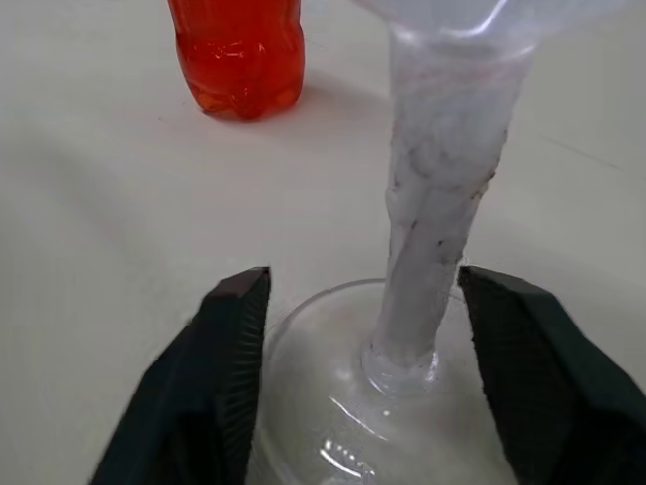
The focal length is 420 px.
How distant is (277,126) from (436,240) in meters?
0.167

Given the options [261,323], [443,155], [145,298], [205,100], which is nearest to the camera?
[443,155]

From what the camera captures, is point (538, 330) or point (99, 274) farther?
point (99, 274)

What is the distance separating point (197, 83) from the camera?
205 millimetres

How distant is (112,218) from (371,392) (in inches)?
4.63

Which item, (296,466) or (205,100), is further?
(205,100)

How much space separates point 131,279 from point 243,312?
0.264 ft

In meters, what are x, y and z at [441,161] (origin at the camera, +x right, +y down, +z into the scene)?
(0.018, -0.012, 0.062)

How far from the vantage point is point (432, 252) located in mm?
71

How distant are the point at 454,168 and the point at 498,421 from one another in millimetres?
54

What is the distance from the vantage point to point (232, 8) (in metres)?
0.179

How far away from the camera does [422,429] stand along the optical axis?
9.6 cm

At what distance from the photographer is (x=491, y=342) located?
0.082 meters

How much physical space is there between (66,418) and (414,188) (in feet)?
0.336

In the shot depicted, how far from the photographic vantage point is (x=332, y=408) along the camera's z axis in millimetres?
101

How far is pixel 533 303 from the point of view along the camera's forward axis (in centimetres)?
7.3

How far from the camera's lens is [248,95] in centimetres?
20.6

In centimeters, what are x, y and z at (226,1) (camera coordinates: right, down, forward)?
(-4.1, -10.3, 17.8)

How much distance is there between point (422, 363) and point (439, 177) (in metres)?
0.053

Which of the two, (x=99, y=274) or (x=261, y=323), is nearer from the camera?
(x=261, y=323)

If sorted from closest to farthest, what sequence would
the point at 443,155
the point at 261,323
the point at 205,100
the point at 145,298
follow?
the point at 443,155
the point at 261,323
the point at 145,298
the point at 205,100

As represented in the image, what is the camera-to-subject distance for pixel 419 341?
0.299 ft

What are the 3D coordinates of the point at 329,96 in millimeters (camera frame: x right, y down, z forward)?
(4, -84, 241)
